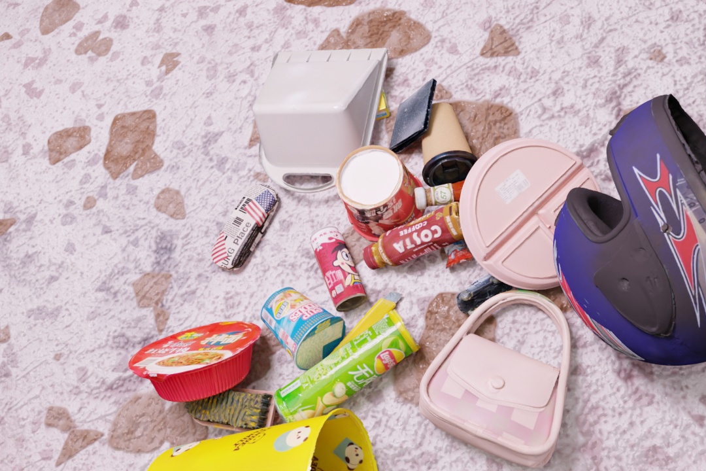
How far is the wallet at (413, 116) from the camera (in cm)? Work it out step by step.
Opposite edges: (434, 79), (393, 151)
True size parallel to the image plane ≈ 13.9 cm
Size in pixels = √((434 − 393)² + (151 − 79)²) = 83 px
Focal length ≈ 600 px
Depth = focal length × true size ÷ size in pixels = 600 × 13.9 ÷ 83 = 100.5 cm
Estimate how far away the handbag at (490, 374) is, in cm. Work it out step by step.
Opposite edges: (518, 289), (518, 464)
True size parallel to the image plane ≈ 24.6 cm
Size in pixels = 464 − 289 = 175 px
Depth = focal length × true size ÷ size in pixels = 600 × 24.6 ÷ 175 = 84.3 cm
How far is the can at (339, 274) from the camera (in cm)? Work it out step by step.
Opposite edges: (322, 228), (353, 309)
True size parallel to the image plane ≈ 13.8 cm
Size in pixels = √((353 − 322)² + (309 − 228)²) = 87 px
Depth = focal length × true size ÷ size in pixels = 600 × 13.8 ÷ 87 = 95.2 cm
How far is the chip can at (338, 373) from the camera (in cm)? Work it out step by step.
Opposite edges: (281, 416), (406, 327)
True size parallel to the image plane ≈ 22.5 cm
Size in pixels = √((406 − 281)² + (416 − 327)²) = 153 px
Depth = focal length × true size ÷ size in pixels = 600 × 22.5 ÷ 153 = 88.2 cm
